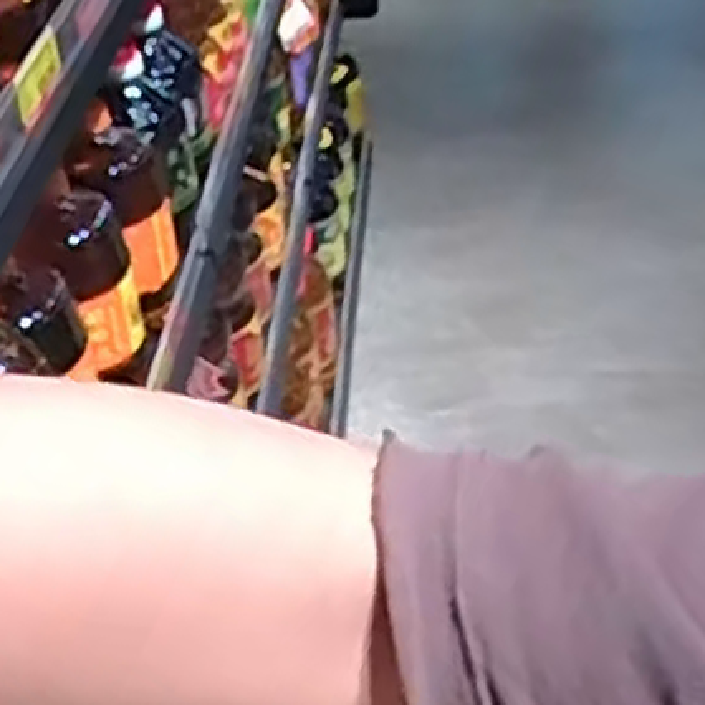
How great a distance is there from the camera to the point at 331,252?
8.136 feet

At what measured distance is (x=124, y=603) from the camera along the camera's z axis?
0.265m

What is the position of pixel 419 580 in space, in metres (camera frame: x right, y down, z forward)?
(0.015, 0.050, 0.281)

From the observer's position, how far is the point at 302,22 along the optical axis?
2.476 metres

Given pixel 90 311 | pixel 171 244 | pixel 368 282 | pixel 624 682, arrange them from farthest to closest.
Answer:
1. pixel 368 282
2. pixel 171 244
3. pixel 90 311
4. pixel 624 682

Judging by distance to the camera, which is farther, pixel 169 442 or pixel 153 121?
pixel 153 121

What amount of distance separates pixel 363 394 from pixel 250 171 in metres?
0.779

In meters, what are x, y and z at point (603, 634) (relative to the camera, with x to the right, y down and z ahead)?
(0.050, 0.057, 0.261)

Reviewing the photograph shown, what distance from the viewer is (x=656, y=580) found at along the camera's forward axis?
0.262 metres

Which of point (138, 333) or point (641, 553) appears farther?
point (138, 333)

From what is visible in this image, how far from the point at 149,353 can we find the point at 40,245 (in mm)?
222

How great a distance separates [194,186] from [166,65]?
14.9 cm

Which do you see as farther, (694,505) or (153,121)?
(153,121)

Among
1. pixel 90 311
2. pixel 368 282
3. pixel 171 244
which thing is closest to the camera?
pixel 90 311

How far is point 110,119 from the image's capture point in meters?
1.137

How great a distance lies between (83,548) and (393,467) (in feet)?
0.247

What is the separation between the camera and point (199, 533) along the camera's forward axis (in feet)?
0.891

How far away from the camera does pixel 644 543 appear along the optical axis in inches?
10.49

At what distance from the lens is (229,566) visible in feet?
0.898

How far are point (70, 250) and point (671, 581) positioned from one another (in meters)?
0.864

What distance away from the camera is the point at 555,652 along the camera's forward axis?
265 mm

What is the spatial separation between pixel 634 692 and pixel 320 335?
2.009 m

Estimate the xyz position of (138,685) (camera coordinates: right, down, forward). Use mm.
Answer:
(-46, 72, 273)
